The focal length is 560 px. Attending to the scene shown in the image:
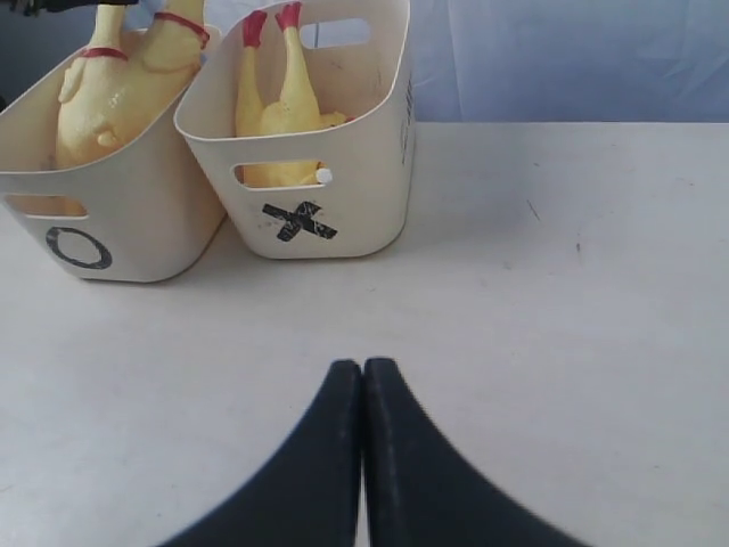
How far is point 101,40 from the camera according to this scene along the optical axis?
57.0 centimetres

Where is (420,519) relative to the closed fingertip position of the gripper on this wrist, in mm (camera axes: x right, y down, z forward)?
(5, -4, -57)

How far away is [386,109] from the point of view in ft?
1.350

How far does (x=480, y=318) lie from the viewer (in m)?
0.426

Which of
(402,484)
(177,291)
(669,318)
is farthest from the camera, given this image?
(177,291)

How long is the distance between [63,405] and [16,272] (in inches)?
7.99

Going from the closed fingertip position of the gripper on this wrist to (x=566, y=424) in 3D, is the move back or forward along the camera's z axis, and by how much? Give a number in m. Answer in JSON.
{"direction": "forward", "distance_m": 0.236}

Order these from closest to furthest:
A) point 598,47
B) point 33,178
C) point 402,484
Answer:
point 402,484 < point 33,178 < point 598,47

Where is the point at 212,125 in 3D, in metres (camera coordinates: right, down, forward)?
(-0.130, -0.108, 0.492)

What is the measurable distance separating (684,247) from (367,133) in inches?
10.11

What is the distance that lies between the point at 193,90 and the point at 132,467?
0.297 meters

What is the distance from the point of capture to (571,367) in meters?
0.382

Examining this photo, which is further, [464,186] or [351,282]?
[464,186]

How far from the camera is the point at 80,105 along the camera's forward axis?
53.3cm

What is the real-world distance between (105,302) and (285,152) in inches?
9.86

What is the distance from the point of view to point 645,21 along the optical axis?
23.22 inches

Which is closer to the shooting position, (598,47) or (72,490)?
(72,490)

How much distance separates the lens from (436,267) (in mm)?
470

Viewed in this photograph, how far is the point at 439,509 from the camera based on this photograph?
6.5cm

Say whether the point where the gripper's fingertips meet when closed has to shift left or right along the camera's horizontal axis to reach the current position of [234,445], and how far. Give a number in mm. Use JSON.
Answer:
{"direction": "left", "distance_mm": 91}

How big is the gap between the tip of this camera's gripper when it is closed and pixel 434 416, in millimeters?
273

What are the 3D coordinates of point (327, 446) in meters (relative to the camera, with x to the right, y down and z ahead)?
(-0.005, 0.028, 0.082)

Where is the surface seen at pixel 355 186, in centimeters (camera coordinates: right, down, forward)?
(-0.5, -4.9, 43.0)

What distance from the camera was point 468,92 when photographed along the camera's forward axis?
723 mm

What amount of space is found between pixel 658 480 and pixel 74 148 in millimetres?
539

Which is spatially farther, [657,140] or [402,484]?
[657,140]

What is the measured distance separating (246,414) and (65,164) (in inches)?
12.35
